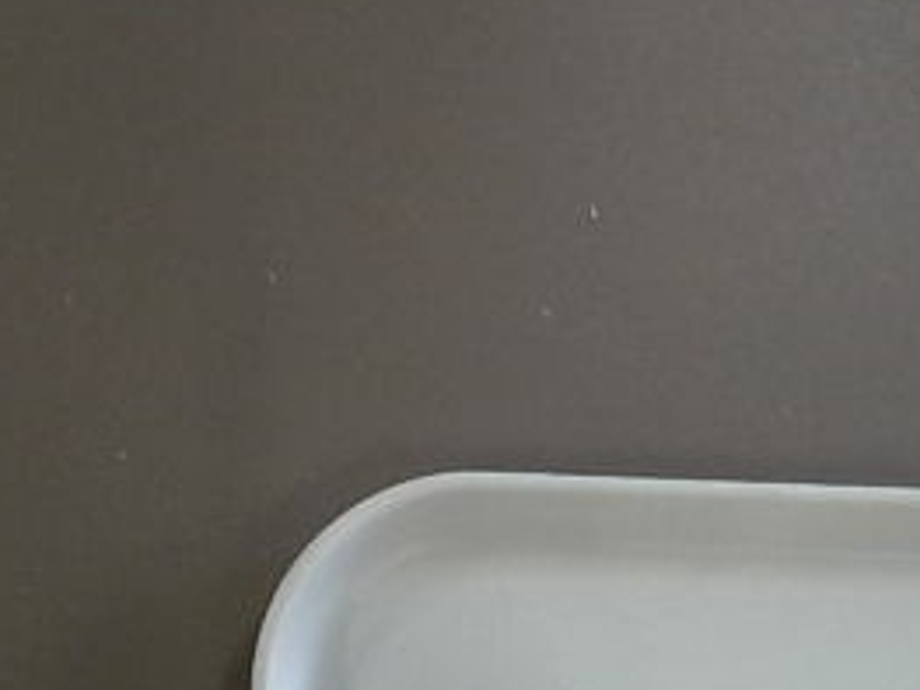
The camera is 10.2 in above the table.
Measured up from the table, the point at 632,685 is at 0.0 in.
